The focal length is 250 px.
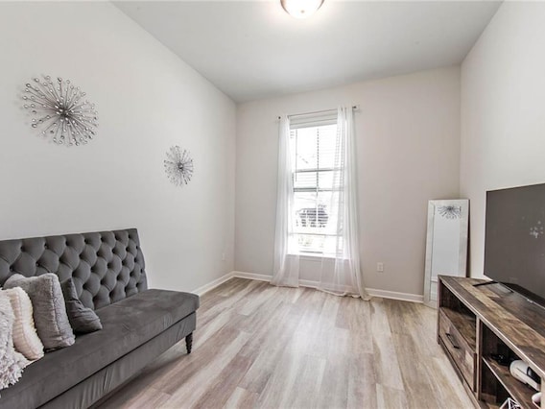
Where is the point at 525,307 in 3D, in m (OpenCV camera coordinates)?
(1.54, 0.63, 1.54)

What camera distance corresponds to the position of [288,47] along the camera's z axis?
2.76 meters

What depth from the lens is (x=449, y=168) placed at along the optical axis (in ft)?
10.3

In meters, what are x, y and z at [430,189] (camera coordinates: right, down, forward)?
(2.01, -0.19, 3.19)

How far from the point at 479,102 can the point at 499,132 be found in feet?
1.93

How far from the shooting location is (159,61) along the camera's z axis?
2.69m

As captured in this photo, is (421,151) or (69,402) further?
(421,151)

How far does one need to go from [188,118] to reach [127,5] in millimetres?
1197

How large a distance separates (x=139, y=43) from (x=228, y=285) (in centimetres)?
320

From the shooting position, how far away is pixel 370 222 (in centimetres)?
345

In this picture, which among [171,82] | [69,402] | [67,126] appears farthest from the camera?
[171,82]

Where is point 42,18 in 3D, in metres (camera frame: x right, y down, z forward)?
(-1.62, -1.31, 1.71)

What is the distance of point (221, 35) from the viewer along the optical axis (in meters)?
2.56

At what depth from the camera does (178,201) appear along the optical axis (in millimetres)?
3001

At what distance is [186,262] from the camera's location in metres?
3.11

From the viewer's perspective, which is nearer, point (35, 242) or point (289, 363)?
point (35, 242)

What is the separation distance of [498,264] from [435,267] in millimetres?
1252

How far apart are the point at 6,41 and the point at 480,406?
3.62 m

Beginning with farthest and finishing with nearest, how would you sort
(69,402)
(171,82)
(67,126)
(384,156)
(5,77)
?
(384,156) > (171,82) > (67,126) > (5,77) > (69,402)

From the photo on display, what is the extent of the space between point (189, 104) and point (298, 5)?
1.73m

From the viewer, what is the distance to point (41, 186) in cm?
171

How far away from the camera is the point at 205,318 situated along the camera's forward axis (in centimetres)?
266
